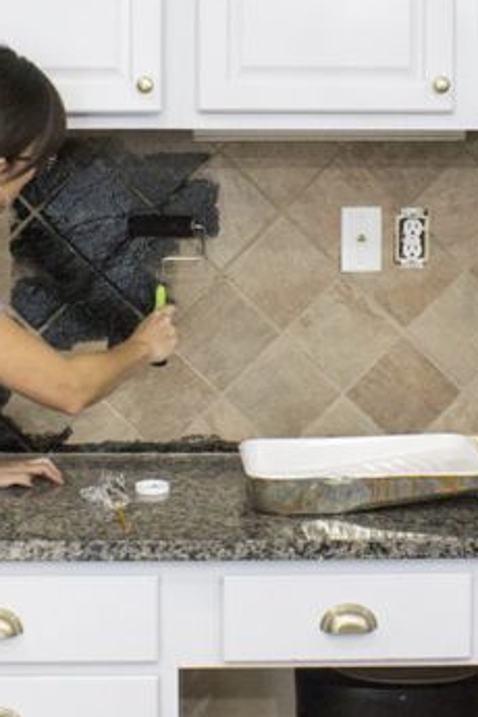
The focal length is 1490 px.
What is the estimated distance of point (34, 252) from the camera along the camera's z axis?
2.78 meters

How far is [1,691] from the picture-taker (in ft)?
7.58

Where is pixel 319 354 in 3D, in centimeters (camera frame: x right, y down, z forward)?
(15, -1, 281)

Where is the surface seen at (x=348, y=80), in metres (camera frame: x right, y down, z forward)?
(0.18, -0.45, 2.39)

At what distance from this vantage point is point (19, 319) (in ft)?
9.13

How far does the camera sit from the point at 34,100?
7.32ft

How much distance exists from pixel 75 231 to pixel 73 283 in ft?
0.32

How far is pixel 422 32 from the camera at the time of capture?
93.7 inches

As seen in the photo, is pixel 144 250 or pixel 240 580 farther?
pixel 144 250

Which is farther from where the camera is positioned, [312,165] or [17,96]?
[312,165]

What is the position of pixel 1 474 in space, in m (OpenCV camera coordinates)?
(-0.40, 0.20, 2.58)

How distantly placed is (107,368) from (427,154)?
755 mm

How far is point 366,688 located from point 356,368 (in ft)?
1.93

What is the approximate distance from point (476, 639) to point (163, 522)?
521 mm

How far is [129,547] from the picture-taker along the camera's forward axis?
7.48 feet

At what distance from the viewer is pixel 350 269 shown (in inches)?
110

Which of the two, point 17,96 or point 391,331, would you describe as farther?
point 391,331

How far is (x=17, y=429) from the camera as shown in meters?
2.81

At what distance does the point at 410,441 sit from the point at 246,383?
0.34m

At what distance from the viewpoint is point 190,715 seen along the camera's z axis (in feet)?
9.63

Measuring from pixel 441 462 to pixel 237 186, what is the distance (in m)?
0.64
